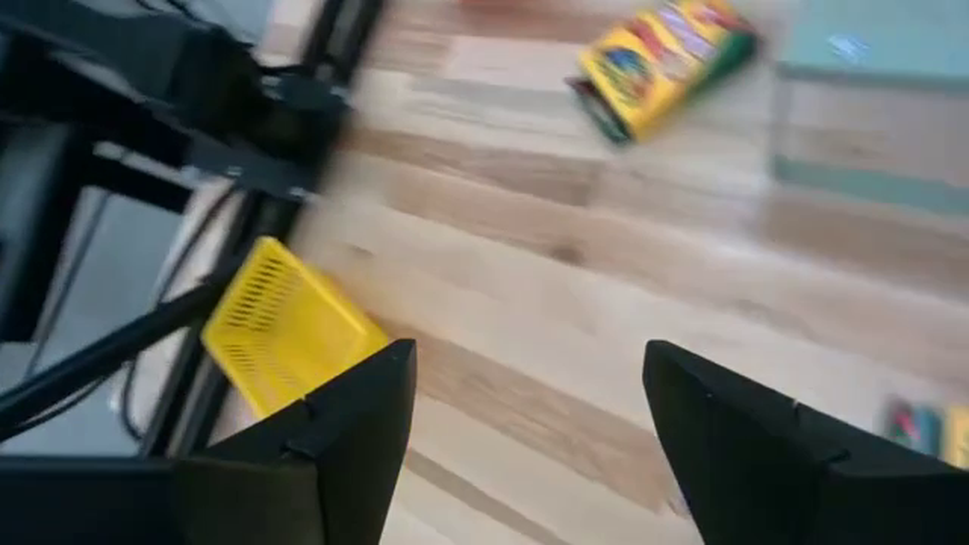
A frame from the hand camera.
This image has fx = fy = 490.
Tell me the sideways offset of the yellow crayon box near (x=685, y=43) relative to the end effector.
Right: 0.125 metres.
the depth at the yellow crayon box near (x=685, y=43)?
0.333 metres.
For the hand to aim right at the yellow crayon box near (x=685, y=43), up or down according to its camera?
Up.
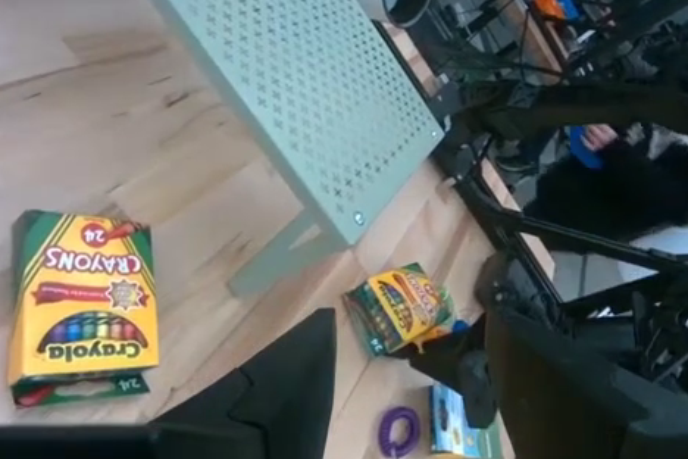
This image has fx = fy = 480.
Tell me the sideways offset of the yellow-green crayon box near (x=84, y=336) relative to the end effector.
Left: 0.176 metres.
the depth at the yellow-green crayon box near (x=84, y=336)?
0.270 metres.
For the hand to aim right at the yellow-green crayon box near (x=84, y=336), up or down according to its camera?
Down.
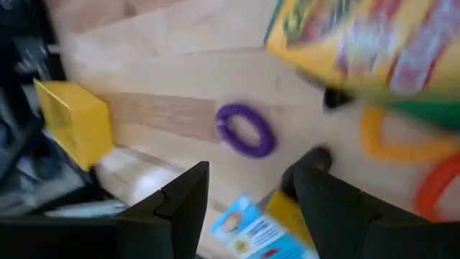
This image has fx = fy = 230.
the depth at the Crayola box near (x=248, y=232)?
0.180 metres.
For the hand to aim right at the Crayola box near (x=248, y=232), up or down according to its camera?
Down.
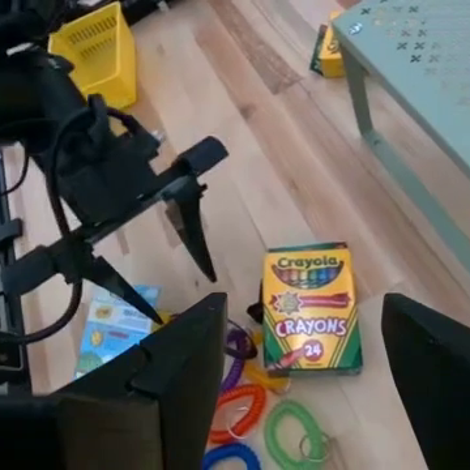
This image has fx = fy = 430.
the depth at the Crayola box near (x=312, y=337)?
0.320 metres.
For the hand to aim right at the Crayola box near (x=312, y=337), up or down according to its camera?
Down.
